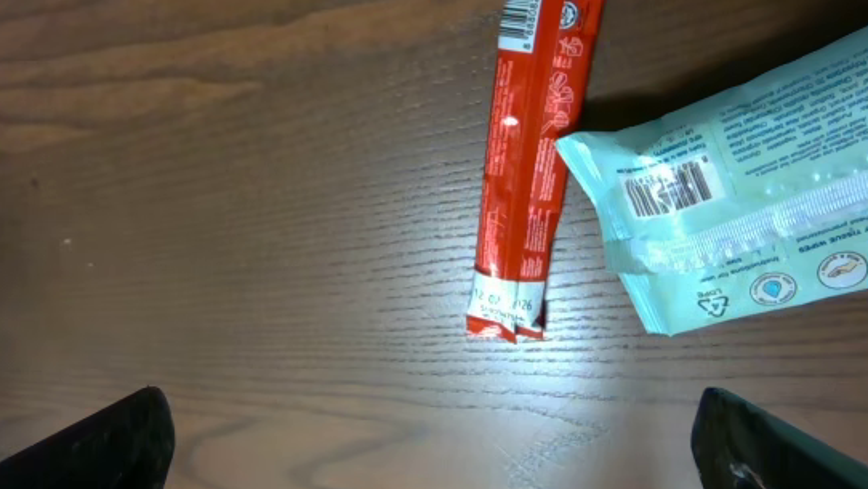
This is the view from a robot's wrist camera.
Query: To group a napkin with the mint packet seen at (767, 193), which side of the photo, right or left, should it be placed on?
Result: right
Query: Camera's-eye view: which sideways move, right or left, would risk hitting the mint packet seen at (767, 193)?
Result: right
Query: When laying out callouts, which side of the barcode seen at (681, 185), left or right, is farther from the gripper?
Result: right
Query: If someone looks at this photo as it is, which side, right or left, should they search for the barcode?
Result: right
